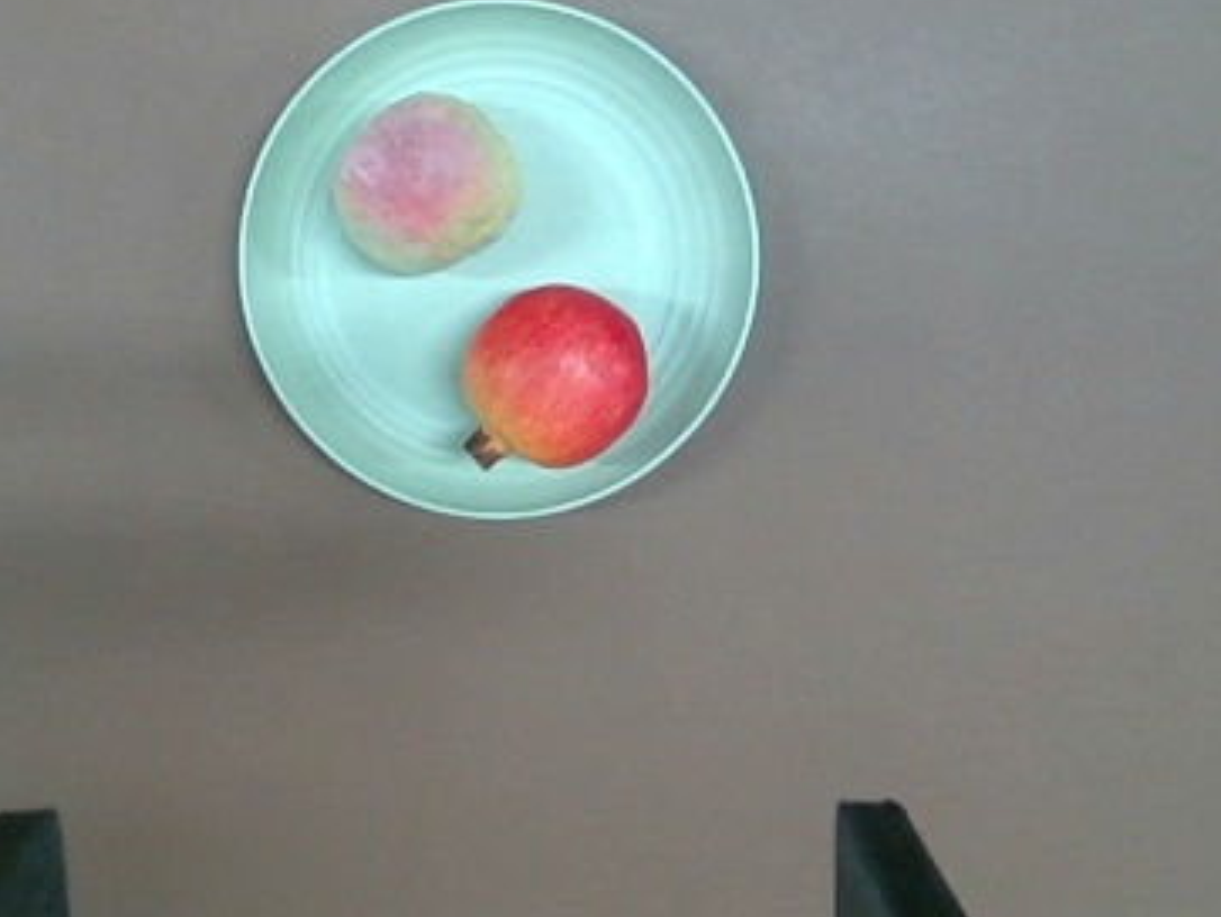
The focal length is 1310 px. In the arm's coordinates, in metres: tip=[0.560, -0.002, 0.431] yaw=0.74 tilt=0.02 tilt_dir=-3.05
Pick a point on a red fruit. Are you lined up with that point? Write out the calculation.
Red fruit: pixel (554, 369)
Spot straight below the gripper: (519, 410)
Gap right in the image ≈ 0.015 m
Gap up in the image ≈ 0.018 m
Image right, in the arm's axes = (cos(yaw), sin(yaw)) = (cos(0.74), sin(0.74)) = (0.738, 0.674)
Image up, in the arm's axes = (-sin(yaw), cos(yaw)) = (-0.674, 0.738)
Move = gap right × image right + gap up × image up = 0.015 × (0.738, 0.674) + 0.018 × (-0.674, 0.738) = (-0.001, 0.023) m
Target = tip + move = (0.560, -0.002) + (-0.001, 0.023) = (0.559, 0.021) m
Length of the move = √((-0.001)² + 0.023²) = 0.023 m
Lined up (within 0.02 m)? 0.023 ≥ 0.02, so no
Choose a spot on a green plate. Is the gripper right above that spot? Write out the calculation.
Green plate: pixel (639, 207)
Spot straight below the gripper: (519, 410)
Gap right in the image ≈ 0.053 m
Gap up in the image ≈ 0.082 m
Image right, in the arm's axes = (cos(yaw), sin(yaw)) = (cos(0.74), sin(0.74)) = (0.738, 0.674)
Image up, in the arm's axes = (-sin(yaw), cos(yaw)) = (-0.674, 0.738)
Move = gap right × image right + gap up × image up = 0.053 × (0.738, 0.674) + 0.082 × (-0.674, 0.738) = (-0.016, 0.096) m
Target = tip + move = (0.560, -0.002) + (-0.016, 0.096) = (0.544, 0.094) m
Length of the move = √((-0.016)² + 0.096²) = 0.097 m
Lined up (within 0.02 m)? 0.097 ≥ 0.02, so no
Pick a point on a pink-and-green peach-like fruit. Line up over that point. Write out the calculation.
Pink-and-green peach-like fruit: pixel (430, 183)
Spot straight below the gripper: (519, 410)
Gap right in the image ≈ -0.034 m
Gap up in the image ≈ 0.092 m
Image right, in the arm's axes = (cos(yaw), sin(yaw)) = (cos(0.74), sin(0.74)) = (0.738, 0.674)
Image up, in the arm's axes = (-sin(yaw), cos(yaw)) = (-0.674, 0.738)
Move = gap right × image right + gap up × image up = -0.034 × (0.738, 0.674) + 0.092 × (-0.674, 0.738) = (-0.087, 0.045) m
Target = tip + move = (0.560, -0.002) + (-0.087, 0.045) = (0.473, 0.043) m
Length of the move = √((-0.087)² + 0.045²) = 0.098 m
Already lined up (within 0.02 m)? 0.098 ≥ 0.02, so no
